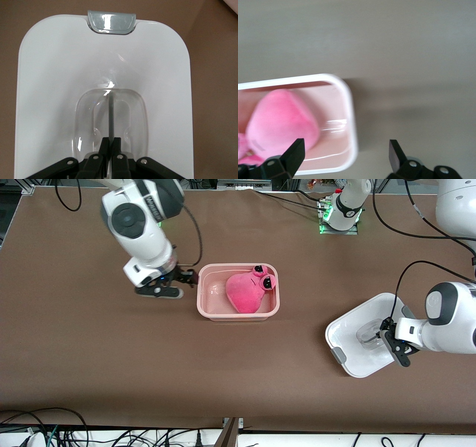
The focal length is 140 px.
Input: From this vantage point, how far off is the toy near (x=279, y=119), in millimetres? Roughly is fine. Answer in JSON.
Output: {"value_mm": 338}
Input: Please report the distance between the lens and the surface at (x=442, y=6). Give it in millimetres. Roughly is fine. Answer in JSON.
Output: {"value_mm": 396}
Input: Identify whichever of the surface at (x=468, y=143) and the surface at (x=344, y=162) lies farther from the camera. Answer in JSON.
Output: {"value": "surface at (x=468, y=143)"}
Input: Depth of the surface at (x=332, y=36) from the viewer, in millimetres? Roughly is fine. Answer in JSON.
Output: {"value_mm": 421}
